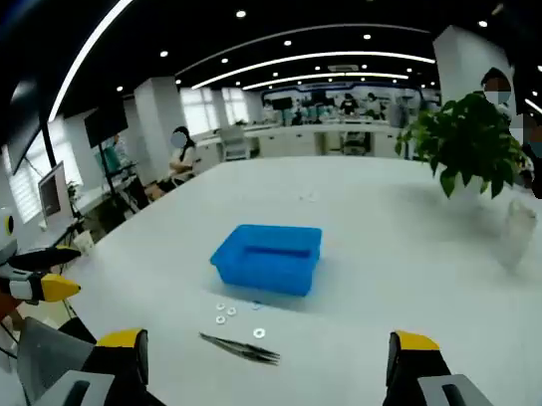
The tweezers at [239, 348] sit 8.5 in from the camera.
The scene depth at the surface at [392, 227] is 15.7 in.
From where the picture was taken, the surface at [316, 395] is about 5.8 in away.
The estimated distance from the surface at [392, 227] to the surface at [111, 263] is 27.3 in.
The range from the camera to the surface at [296, 334] is 8.9 in.
